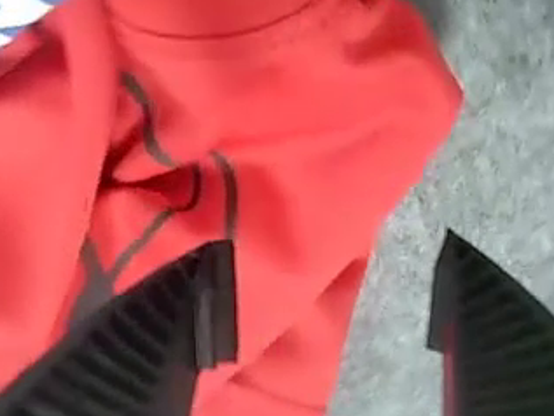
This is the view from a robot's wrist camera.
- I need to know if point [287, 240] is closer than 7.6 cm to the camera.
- No
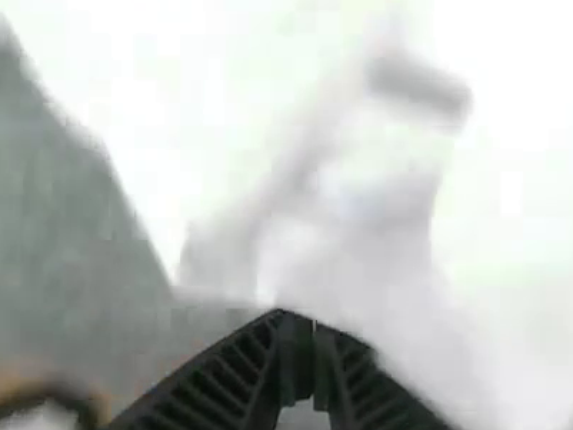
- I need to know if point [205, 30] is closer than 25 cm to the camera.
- Yes
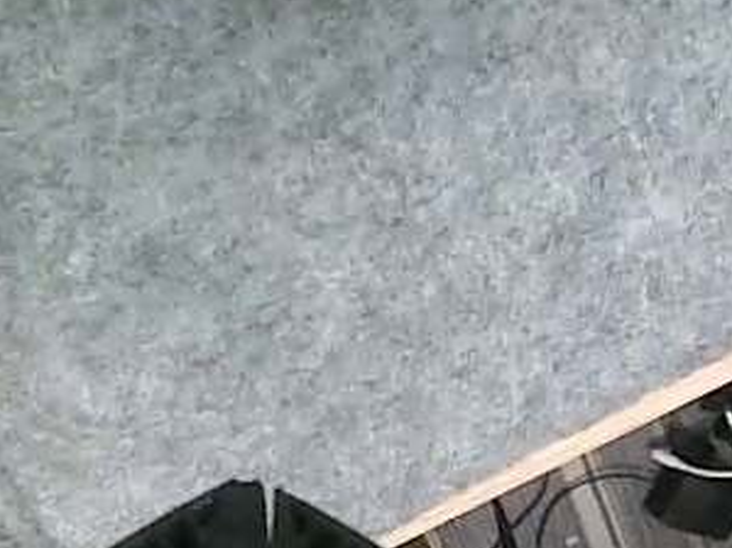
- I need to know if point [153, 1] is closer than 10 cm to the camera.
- No
